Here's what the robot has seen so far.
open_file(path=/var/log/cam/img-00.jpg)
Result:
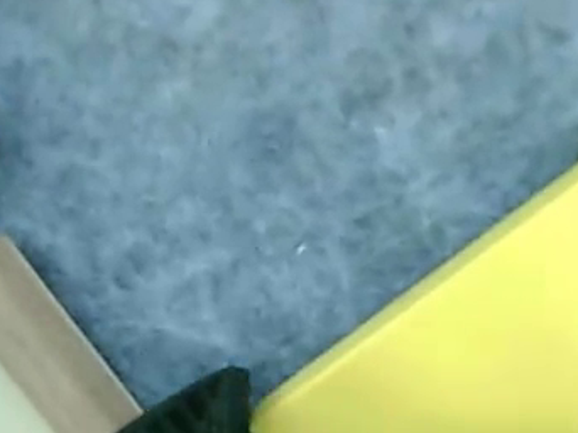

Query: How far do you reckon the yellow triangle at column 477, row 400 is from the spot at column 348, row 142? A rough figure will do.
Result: 40 mm
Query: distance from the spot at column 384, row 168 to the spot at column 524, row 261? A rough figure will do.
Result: 23 mm
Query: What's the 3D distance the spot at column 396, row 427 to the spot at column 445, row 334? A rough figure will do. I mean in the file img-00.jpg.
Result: 16 mm
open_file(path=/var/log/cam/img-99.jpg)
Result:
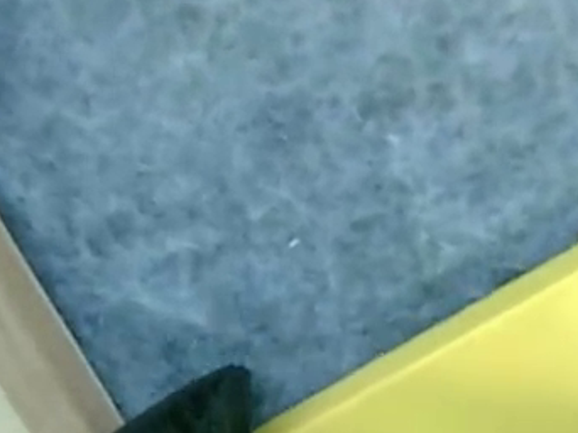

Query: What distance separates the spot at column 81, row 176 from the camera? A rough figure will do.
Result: 112 mm
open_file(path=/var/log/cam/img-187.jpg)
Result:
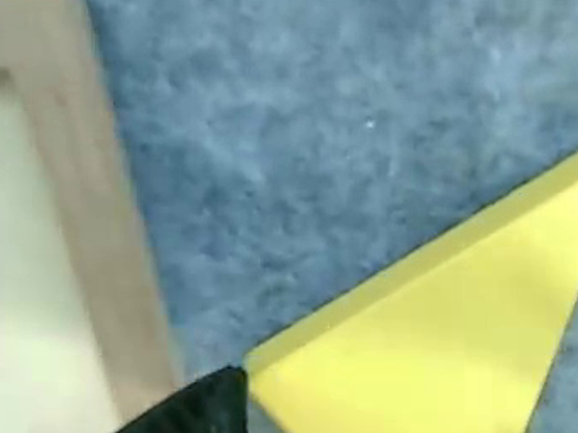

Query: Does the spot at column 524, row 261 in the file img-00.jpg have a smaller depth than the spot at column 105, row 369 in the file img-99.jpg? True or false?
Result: True
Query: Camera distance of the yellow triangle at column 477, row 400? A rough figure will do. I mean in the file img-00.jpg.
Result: 104 mm
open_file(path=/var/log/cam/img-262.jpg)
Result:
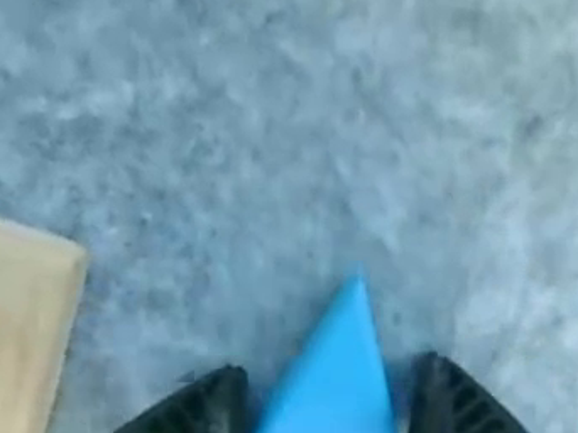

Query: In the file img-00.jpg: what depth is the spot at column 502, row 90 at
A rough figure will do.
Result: 101 mm
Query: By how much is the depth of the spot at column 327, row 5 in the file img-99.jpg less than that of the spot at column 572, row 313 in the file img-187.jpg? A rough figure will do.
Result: 25 mm
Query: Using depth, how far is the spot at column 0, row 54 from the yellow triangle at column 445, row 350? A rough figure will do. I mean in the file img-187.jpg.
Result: 78 mm
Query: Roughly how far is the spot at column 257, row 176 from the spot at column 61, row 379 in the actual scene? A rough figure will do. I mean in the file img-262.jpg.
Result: 45 mm
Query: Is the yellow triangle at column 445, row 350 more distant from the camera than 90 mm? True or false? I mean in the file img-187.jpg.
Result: True
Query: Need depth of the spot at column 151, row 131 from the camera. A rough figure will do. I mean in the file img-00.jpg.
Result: 114 mm
